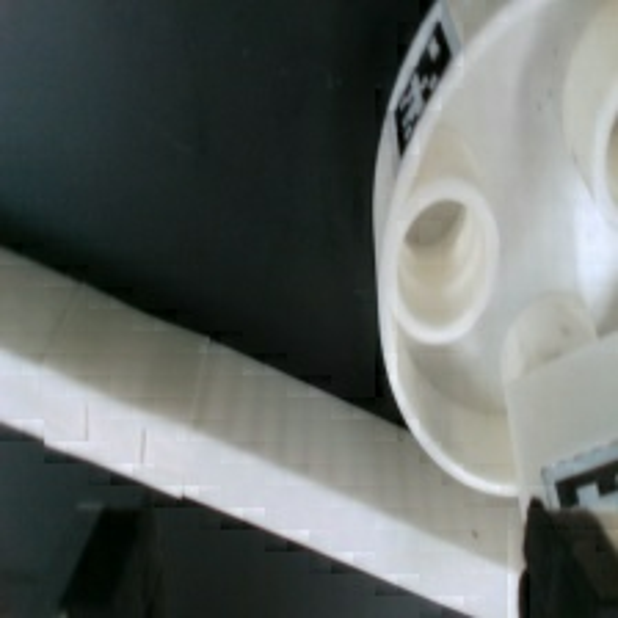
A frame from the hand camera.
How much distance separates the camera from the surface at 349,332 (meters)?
0.176 meters

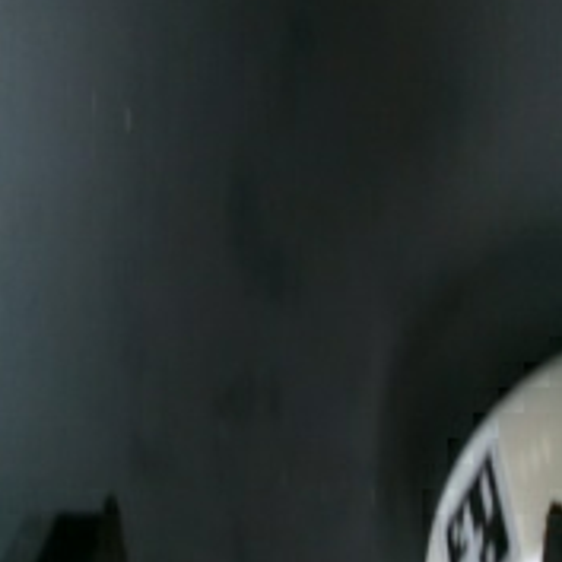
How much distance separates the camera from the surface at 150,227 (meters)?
0.133 meters

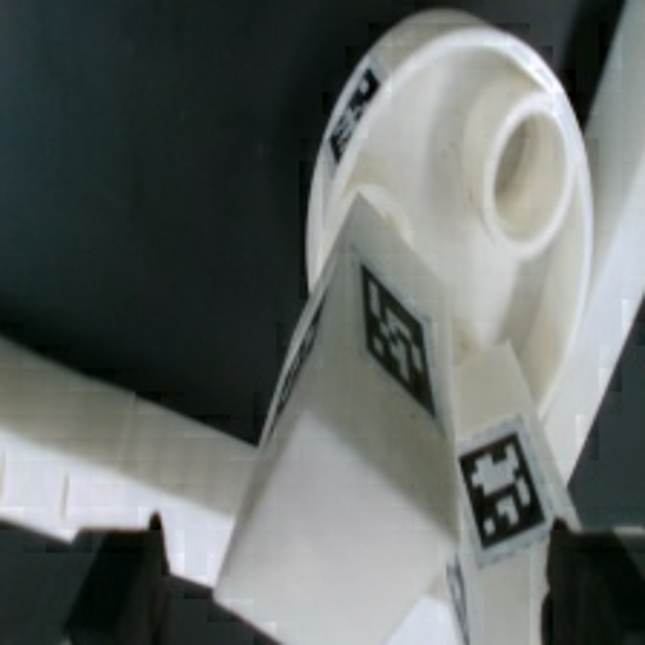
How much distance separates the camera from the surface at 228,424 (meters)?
0.196 meters

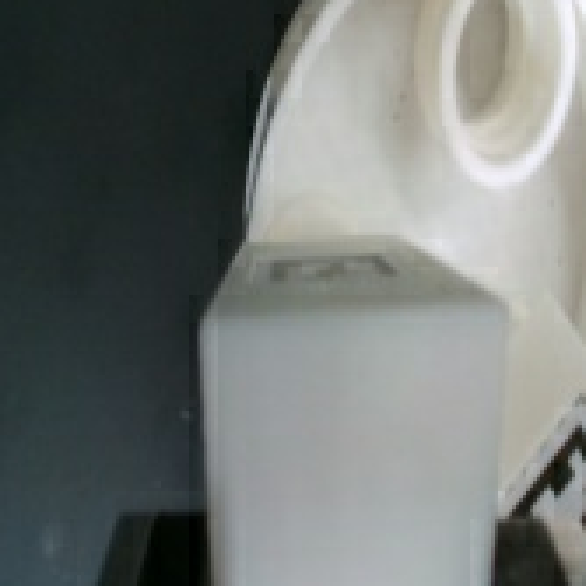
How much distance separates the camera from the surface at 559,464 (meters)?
0.119 meters

